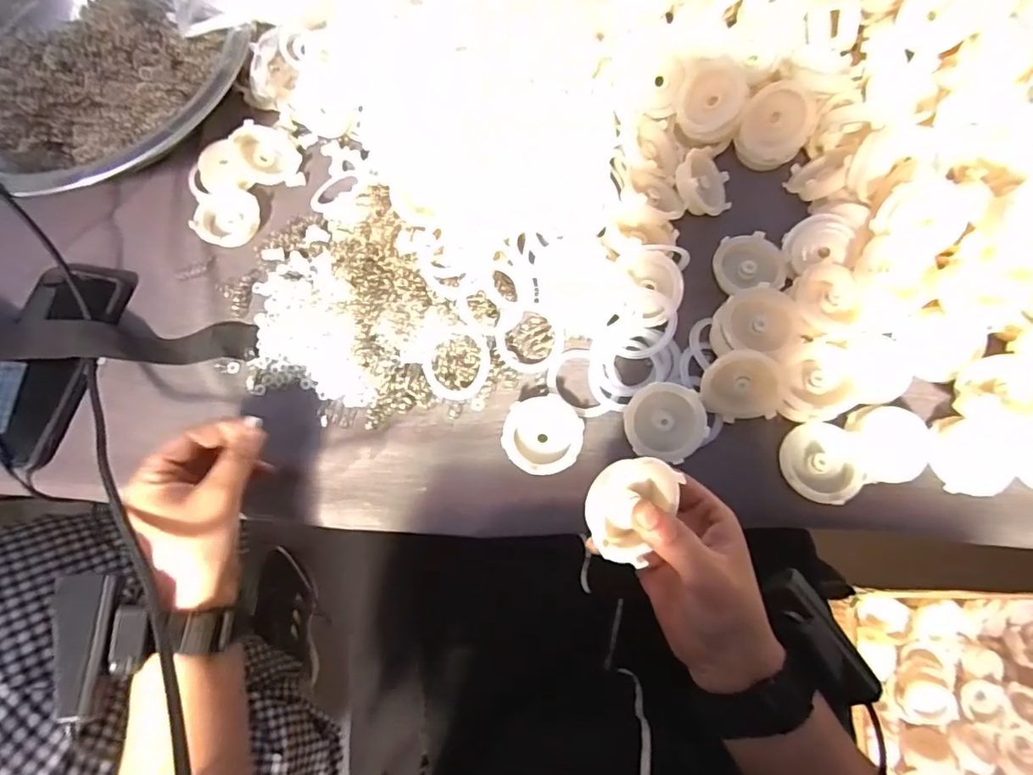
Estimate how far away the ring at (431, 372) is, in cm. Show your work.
Opposite edges: (461, 330), (461, 402)
Actual size ≈ 5.5 cm
Size in pixels = 402 - 330 = 72 px
Focal length ≈ 540 px
Distance = focal length × actual size / size in pixels = 540 × 5.5 / 72 = 41.2 cm
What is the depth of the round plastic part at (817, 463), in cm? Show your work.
Opposite edges: (778, 464), (864, 465)
Actual size ≈ 5.9 cm
Size in pixels = √((864 - 778)² + (465 - 464)²) = 86 px
Distance = focal length × actual size / size in pixels = 540 × 5.9 / 86 = 37.0 cm
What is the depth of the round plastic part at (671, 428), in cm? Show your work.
Opposite edges: (623, 428), (709, 428)
Actual size ≈ 6.0 cm
Size in pixels = 709 - 623 = 86 px
Distance = focal length × actual size / size in pixels = 540 × 6.0 / 86 = 37.7 cm
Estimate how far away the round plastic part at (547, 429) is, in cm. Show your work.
Opposite edges: (501, 434), (584, 434)
Actual size ≈ 5.8 cm
Size in pixels = 584 - 501 = 83 px
Distance = focal length × actual size / size in pixels = 540 × 5.8 / 83 = 37.7 cm
